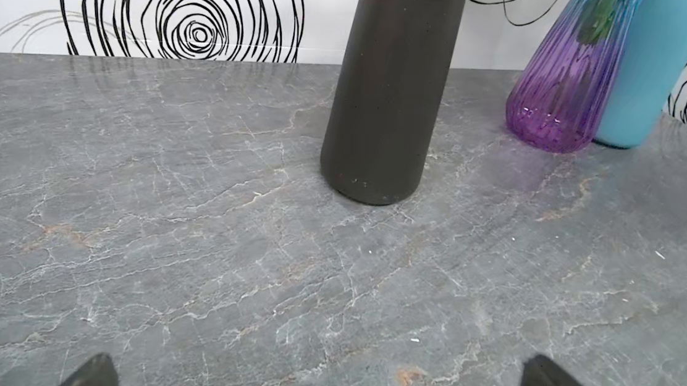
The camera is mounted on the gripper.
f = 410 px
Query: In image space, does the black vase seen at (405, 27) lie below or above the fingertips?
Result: In the picture, the black vase seen at (405, 27) is above the fingertips.
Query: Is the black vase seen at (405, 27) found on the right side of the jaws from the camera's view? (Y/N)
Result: Y
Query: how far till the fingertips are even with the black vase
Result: 22.8 centimeters more.
